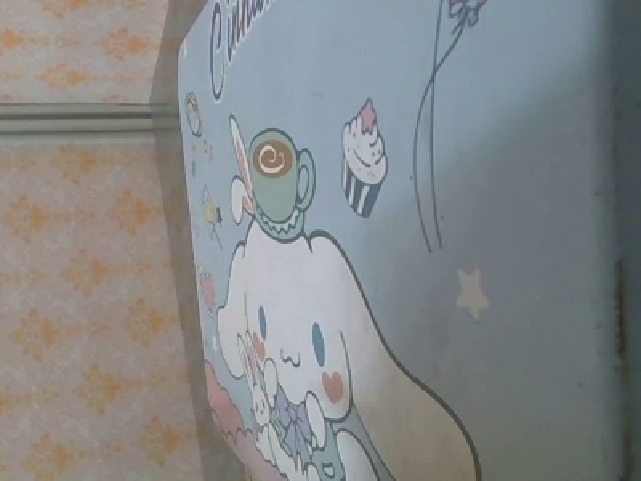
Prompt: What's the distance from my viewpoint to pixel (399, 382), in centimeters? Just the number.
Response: 9

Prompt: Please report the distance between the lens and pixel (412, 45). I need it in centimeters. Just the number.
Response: 8

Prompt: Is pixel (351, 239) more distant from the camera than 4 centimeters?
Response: Yes

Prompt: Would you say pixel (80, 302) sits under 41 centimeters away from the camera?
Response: No

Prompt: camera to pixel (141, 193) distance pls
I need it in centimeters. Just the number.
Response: 80

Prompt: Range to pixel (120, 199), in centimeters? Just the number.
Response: 79

